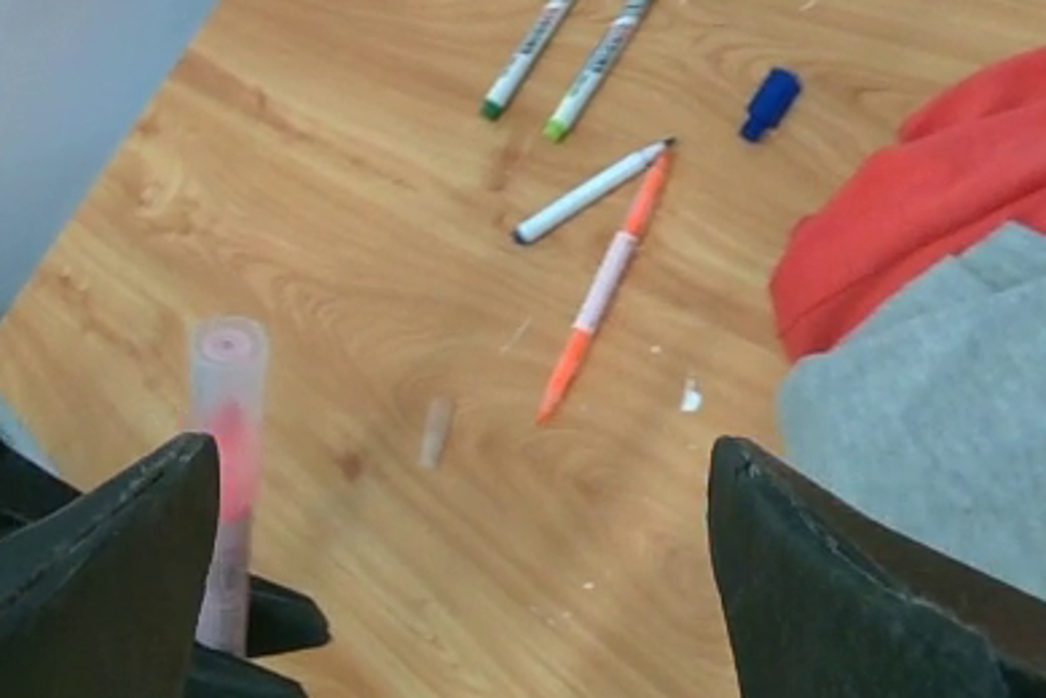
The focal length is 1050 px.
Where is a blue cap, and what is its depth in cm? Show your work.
Location: (765, 103)
Opposite edges: (748, 140), (790, 71)
Span in pixels = sqrt((790 - 748)^2 + (140 - 71)^2) = 81 px
Real span ≈ 3.4 cm
Distance from the camera = focal length * real span / span in pixels = 1050 * 3.4 / 81 = 44.1 cm
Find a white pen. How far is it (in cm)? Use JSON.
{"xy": [588, 189], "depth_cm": 48.9}
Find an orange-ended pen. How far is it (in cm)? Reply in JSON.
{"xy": [599, 291], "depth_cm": 46.2}
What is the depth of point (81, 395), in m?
0.65
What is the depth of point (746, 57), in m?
0.48
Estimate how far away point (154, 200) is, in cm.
68.7
